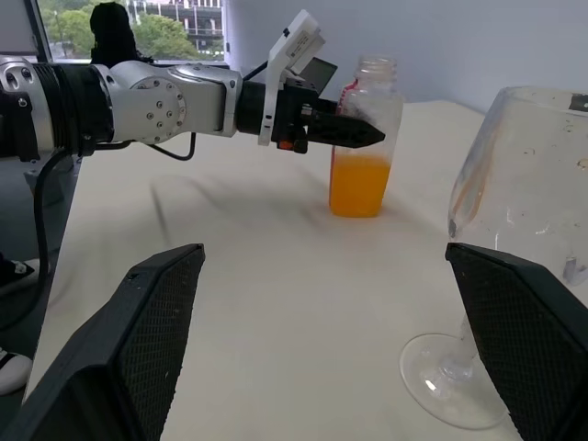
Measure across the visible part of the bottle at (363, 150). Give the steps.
True size ≈ 15.8 cm
Edge pixels: (354, 216), (378, 56)
Size in pixels = √((378 − 354)² + (216 − 56)²) = 162 px
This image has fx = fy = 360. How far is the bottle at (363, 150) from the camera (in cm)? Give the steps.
Distance = focal length × true size / size in pixels = 360 × 15.8 / 162 = 35.1 cm
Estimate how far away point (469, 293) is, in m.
0.093
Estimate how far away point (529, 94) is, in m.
0.150
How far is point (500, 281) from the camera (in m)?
0.079
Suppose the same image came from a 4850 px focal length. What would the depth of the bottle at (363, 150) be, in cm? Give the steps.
Distance = focal length × true size / size in pixels = 4850 × 15.8 / 162 = 473.0 cm
